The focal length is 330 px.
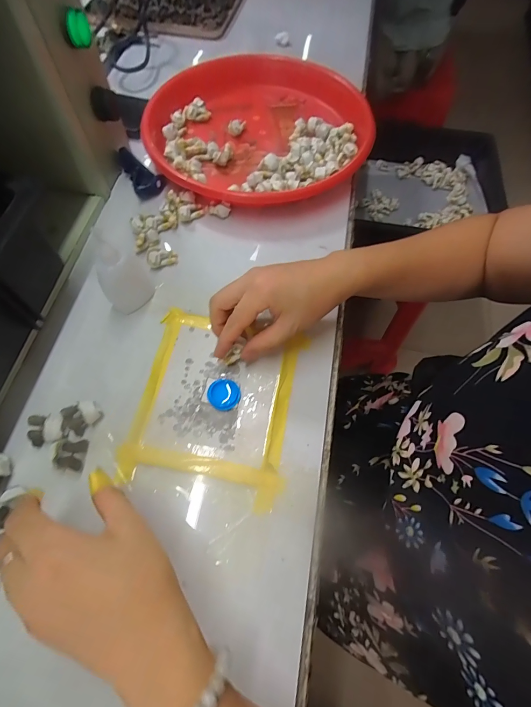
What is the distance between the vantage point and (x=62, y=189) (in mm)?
380

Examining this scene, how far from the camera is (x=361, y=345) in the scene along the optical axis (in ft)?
3.478

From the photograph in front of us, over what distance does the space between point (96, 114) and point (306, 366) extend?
0.365 m

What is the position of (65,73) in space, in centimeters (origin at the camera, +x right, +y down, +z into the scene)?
(-19.2, -26.9, 31.6)

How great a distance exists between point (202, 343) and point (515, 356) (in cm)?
25.2

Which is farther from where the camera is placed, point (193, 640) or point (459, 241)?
point (459, 241)

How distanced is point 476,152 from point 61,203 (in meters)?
0.845

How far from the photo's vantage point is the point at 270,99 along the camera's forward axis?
51.4cm

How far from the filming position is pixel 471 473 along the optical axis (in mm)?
227

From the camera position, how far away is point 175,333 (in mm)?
334

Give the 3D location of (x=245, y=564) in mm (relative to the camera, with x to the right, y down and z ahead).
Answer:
(-16, 163, 259)

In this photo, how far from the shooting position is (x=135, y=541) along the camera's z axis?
193 mm

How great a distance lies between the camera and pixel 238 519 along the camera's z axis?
0.272m

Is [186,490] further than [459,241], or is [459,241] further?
[459,241]

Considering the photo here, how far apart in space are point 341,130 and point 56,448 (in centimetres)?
49.0

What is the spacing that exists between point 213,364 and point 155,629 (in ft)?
0.662

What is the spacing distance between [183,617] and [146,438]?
14.6 centimetres

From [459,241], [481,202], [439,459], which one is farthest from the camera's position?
[481,202]

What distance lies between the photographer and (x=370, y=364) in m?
1.110

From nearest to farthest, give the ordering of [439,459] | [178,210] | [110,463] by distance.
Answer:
[439,459], [110,463], [178,210]

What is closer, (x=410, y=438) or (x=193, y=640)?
(x=193, y=640)

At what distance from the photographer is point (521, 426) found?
0.684ft

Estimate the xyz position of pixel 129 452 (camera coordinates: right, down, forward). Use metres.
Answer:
(-0.119, 0.086, 0.288)
